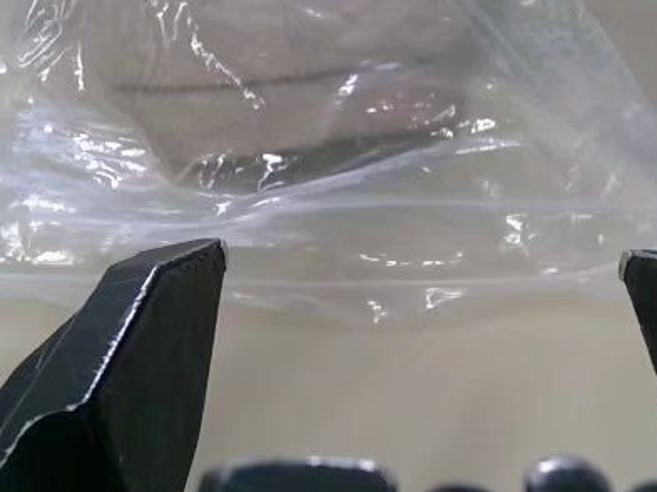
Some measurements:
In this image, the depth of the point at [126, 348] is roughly 0.065 m.
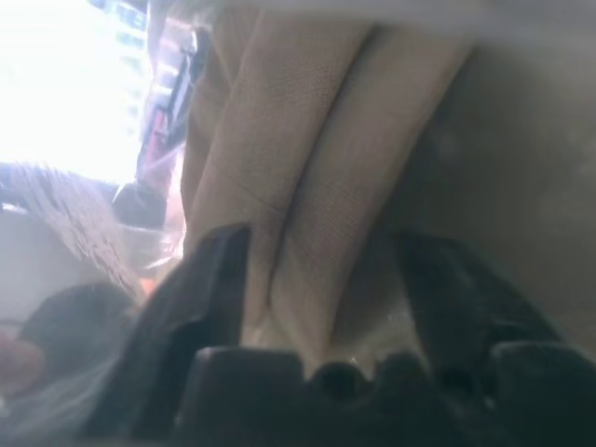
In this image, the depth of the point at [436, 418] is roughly 0.050 m.
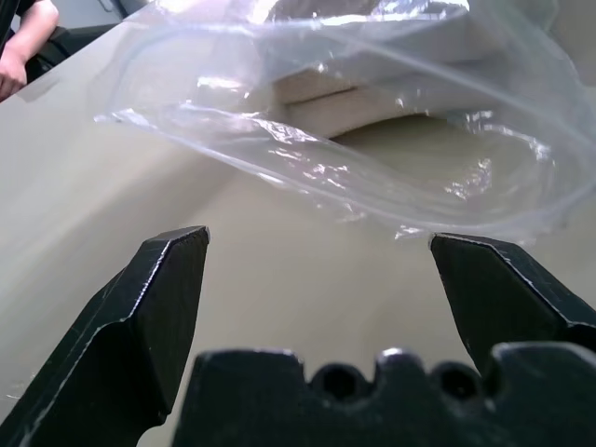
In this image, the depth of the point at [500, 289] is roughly 0.072 m.
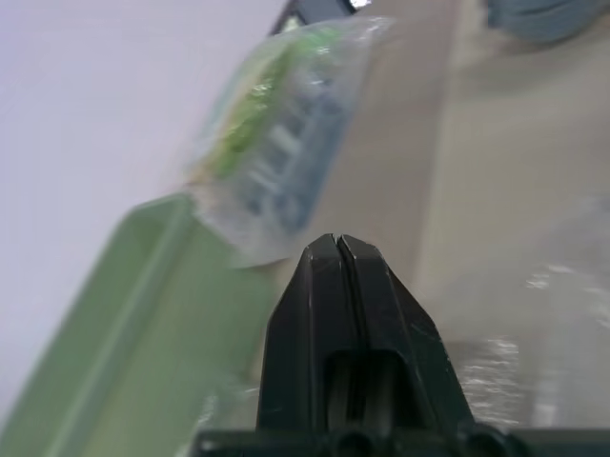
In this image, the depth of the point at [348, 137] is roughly 0.431 m.
